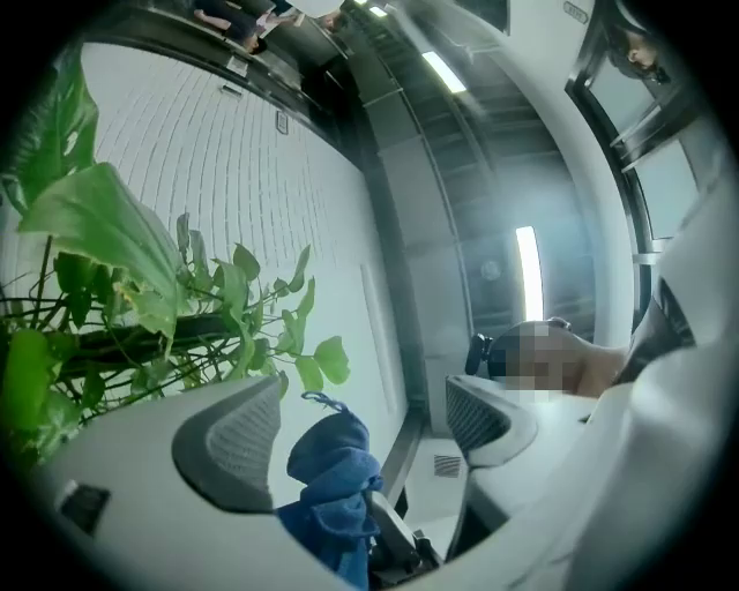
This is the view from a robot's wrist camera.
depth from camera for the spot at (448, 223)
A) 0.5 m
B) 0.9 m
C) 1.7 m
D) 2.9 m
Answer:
C)
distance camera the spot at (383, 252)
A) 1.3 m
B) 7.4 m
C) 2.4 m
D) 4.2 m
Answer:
C)
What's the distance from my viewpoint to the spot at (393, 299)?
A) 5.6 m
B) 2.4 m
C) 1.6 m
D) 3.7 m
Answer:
B)
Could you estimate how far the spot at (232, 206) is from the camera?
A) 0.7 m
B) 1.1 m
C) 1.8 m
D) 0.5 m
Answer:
A)
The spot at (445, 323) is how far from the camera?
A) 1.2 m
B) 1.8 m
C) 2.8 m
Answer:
B)
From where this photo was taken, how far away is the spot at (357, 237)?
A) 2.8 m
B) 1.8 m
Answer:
B)
